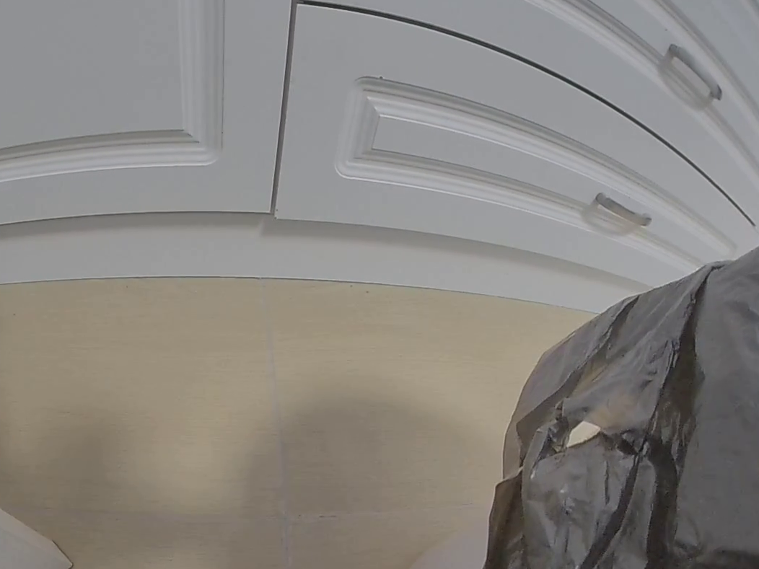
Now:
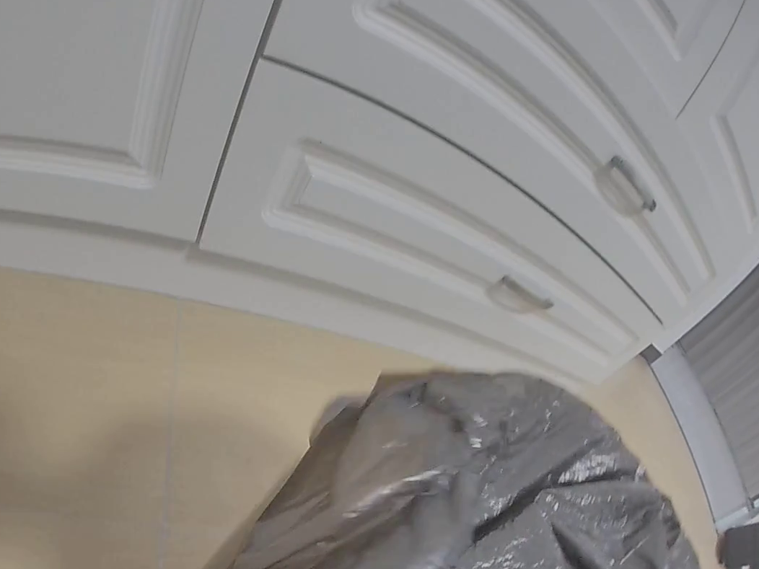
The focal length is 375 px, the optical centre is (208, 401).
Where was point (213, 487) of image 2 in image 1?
[336, 470]
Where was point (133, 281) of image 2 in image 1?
[211, 269]
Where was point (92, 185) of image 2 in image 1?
[153, 173]
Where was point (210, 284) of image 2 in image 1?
[292, 257]
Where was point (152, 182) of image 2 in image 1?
[214, 157]
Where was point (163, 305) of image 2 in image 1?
[247, 288]
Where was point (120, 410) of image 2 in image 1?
[223, 400]
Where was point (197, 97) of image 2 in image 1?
[242, 57]
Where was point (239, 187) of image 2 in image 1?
[306, 143]
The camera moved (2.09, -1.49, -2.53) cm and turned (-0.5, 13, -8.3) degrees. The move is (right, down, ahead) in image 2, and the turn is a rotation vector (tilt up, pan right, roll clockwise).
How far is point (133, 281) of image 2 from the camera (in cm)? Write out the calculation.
In image 1: (211, 269)
Lens distortion: small
With the camera's turn undone = (211, 269) rotated by (0.5, -13, 8.3) degrees = (145, 258)
Parallax in y = 258 - 281 = -23 px
Pixels from centre = 258 - 401 = -143 px
Depth = (focal length * move down - pixels from centre * move ahead) / parallax = (375 * (-1.49) - (-143) * (-2.53)) / (-23) = (-558.75 - 361.79) / (-23) = -920.54 / (-23) = 40.0 cm
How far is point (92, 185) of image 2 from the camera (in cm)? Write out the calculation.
In image 1: (153, 173)
Lens distortion: too large to triangulate
Depth by eye ≈ 29.8 cm
